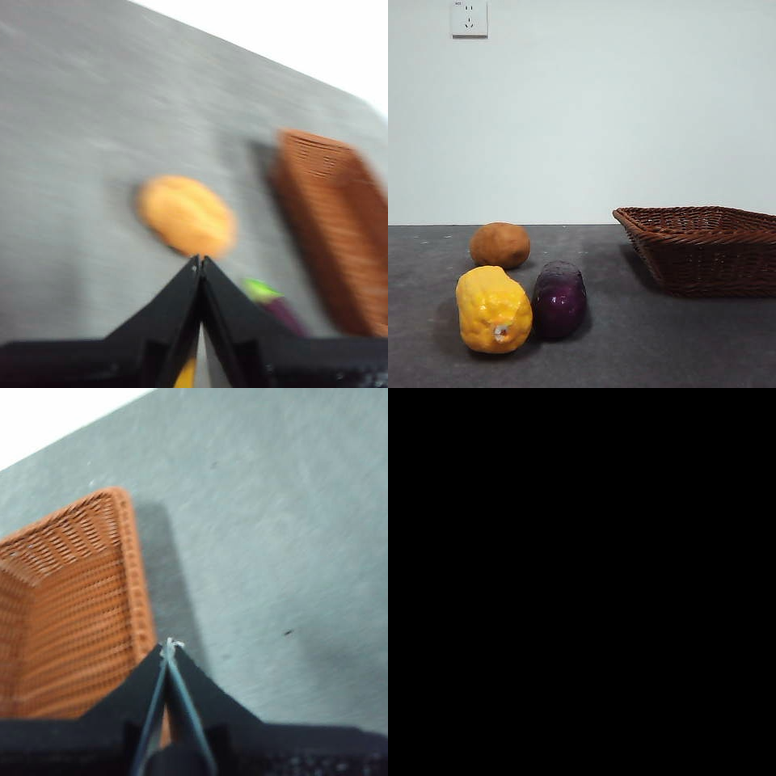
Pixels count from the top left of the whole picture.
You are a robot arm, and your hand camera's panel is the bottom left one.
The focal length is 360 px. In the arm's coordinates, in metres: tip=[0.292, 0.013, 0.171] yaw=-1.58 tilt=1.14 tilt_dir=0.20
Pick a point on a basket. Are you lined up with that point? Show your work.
Basket: at (52, 622)
Spot straight below the gripper: (267, 765)
Gap right in the image: about -0.190 m
Gap up in the image: about 0.148 m
Image right, in the arm's axes = (cos(yaw), sin(yaw)) = (cos(-1.58), sin(-1.58)) = (-0.009, -1.000)
Image up, in the arm's axes = (-sin(yaw), cos(yaw)) = (1.000, -0.009)
Move = gap right * image right + gap up * image up = -0.190 * (-0.009, -1.000) + 0.148 * (1.000, -0.009) = (0.150, 0.189) m
New position = tip + move = (0.292, 0.013) + (0.150, 0.189) = (0.442, 0.202) m
Length of the move = sqrt(0.150^2 + 0.189^2) = 0.241 m
Lined up (within 0.02 m)? 0.241 >= 0.02, so no
